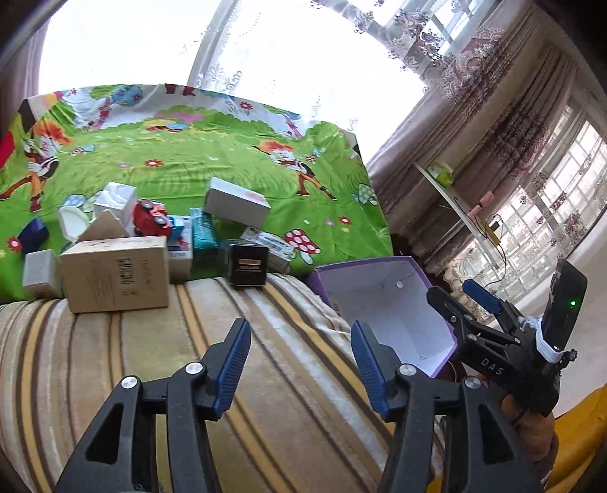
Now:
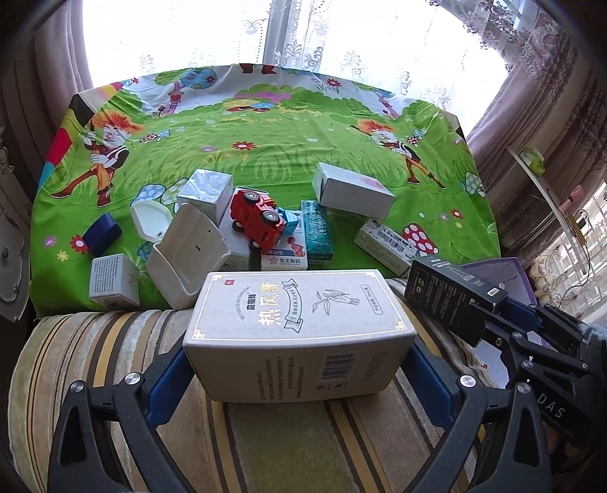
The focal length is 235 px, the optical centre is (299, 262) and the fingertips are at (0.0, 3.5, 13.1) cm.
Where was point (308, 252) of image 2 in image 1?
[194, 248]
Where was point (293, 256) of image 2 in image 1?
[180, 250]
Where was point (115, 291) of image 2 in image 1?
[43, 280]
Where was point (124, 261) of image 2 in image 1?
[51, 256]
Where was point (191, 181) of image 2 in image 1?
[105, 191]
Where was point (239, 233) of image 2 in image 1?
[139, 235]
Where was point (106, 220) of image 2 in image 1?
[36, 223]
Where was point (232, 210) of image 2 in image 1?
[134, 216]
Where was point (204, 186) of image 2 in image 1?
[115, 196]
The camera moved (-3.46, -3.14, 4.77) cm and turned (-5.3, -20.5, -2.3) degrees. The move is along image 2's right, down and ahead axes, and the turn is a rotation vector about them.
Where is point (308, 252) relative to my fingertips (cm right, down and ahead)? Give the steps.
Same point in image 1: (194, 248)
Lens distortion: too large to triangulate
Depth ≈ 23.1 cm
Right of the camera = (x − centre x) × depth ÷ focal length = (308 − 299) × 23.1 ÷ 235 = 0.9 cm
Down from the camera = (y − centre y) × depth ÷ focal length = (252 − 262) × 23.1 ÷ 235 = -1.0 cm
From the fingertips = (right, down, depth) − fingertips = (0.9, -1.0, 23.1) − (0.0, 3.5, 13.1) = (0.9, -4.5, 10.0) cm
Between the fingers? no
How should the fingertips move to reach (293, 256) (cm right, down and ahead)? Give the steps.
Same point in image 1: (180, 250)
Lens distortion: small
Without the rotation = (180, 250) rotated by (5.3, 20.5, 2.3) degrees = (273, 227)
Disparity in y = 227 − 256 = -29 px
Pixels from centre = 227 − 262 = -35 px
Depth = (focal length × move down − pixels from centre × move ahead) ÷ disparity = (235 × (-3.14) − (-35) × 4.77) ÷ (-29) = (-737.9 − (-166.95)) ÷ (-29) = -570.95 ÷ (-29) = 19.7 cm
Right of the camera = (x − centre x) × depth ÷ focal length = (293 − 299) × 19.7 ÷ 235 = -0.5 cm
Down from the camera = (y − centre y) × depth ÷ focal length = (256 − 262) × 19.7 ÷ 235 = -0.5 cm
From the fingertips = (right, down, depth) − fingertips = (-0.5, -0.5, 19.7) − (0.0, 3.5, 13.1) = (-0.5, -4.0, 6.6) cm
Between the fingers? no
